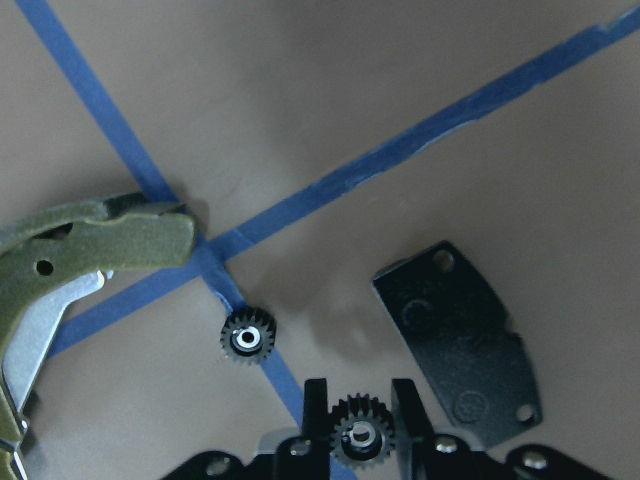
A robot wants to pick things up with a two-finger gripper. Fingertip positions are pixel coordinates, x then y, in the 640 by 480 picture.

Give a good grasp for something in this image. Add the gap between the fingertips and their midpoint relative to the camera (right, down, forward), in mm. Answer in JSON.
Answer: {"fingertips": [[392, 376], [535, 310]], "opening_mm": 64, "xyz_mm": [56, 43, 188]}

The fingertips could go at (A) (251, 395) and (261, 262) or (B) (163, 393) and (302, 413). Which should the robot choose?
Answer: A

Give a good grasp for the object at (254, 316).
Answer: [[198, 314], [300, 347]]

